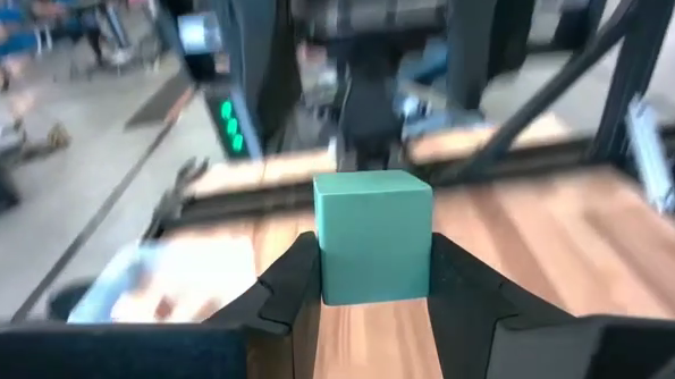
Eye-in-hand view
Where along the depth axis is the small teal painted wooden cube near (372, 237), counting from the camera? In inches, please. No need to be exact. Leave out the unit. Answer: 4
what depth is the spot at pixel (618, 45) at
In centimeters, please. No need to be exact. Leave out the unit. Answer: 47
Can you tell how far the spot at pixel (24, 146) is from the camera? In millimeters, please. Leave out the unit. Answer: 3645
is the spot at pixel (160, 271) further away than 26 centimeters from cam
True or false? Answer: true
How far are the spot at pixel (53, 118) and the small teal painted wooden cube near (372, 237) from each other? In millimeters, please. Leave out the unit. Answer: 5344
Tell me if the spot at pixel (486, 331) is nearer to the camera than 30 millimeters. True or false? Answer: false
